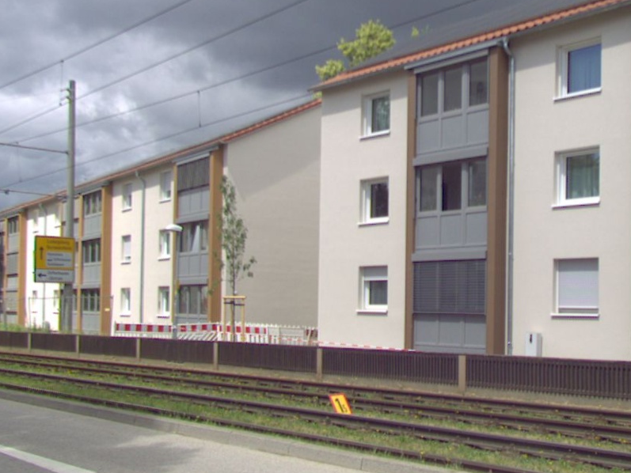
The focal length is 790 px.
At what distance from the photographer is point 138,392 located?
14.7 meters

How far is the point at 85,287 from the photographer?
45.0m

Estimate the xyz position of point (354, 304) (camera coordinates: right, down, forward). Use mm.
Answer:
(1259, 2063, 24408)

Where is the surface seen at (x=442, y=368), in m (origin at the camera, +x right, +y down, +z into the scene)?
(2.38, 2.39, 14.37)

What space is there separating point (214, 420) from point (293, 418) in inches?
43.8

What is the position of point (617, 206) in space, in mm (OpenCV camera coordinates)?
(7039, -698, 17869)

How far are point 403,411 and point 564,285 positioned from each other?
8.71m

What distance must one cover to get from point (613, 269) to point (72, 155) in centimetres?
2210

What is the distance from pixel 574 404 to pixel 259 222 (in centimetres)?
2207

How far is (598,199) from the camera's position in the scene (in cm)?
1854

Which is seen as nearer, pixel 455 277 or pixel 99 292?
pixel 455 277

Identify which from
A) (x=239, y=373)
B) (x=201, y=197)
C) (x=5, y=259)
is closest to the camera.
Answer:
(x=239, y=373)

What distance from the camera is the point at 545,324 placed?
62.8 feet

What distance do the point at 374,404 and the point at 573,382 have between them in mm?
3244

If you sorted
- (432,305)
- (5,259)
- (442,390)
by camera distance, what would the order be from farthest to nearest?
1. (5,259)
2. (432,305)
3. (442,390)

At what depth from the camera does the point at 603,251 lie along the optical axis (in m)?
18.1

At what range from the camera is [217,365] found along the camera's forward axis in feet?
65.4

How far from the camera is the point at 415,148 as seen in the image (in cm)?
2234

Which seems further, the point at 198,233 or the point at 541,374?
the point at 198,233

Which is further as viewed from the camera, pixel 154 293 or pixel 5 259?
pixel 5 259

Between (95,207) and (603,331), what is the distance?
105ft

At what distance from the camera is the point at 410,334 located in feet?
71.8

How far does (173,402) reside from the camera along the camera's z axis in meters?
13.7
